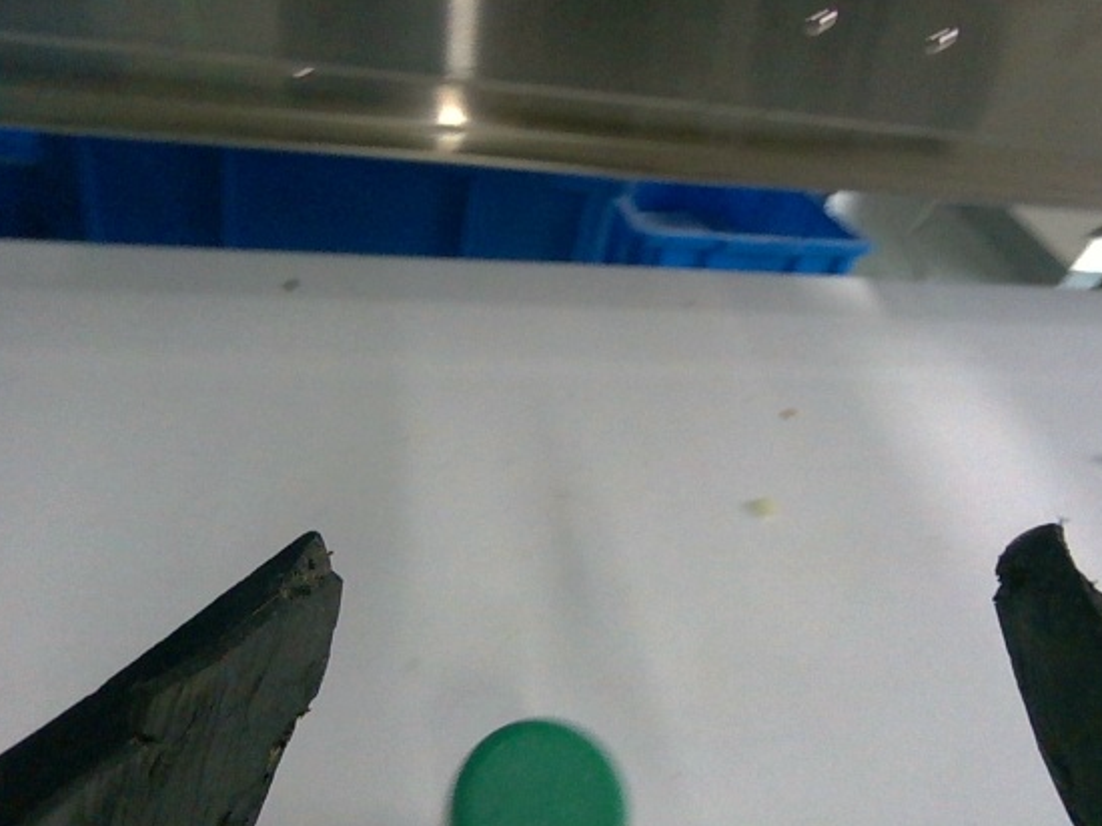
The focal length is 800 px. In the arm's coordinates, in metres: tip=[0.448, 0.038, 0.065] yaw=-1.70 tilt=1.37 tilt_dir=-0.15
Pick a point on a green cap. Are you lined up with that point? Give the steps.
Green cap: at (537, 792)
Where the gripper would land, going straight down: (575, 814)
Error right in the picture ≈ -0.008 m
Error up in the picture ≈ 0.004 m
Picture right, in the arm's axes = (cos(yaw), sin(yaw)) = (cos(-1.70), sin(-1.70)) = (-0.129, -0.992)
Picture up, in the arm's axes = (-sin(yaw), cos(yaw)) = (0.992, -0.129)
Move = error right × picture right + error up × picture up = -0.008 × (-0.129, -0.992) + 0.004 × (0.992, -0.129) = (0.005, 0.007) m
Goal = tip + move = (0.448, 0.038) + (0.005, 0.007) = (0.453, 0.045) m
Distance to move = √(0.005² + 0.007²) = 0.009 m
Lined up (within 0.02 m)? 0.009 < 0.02, so yes
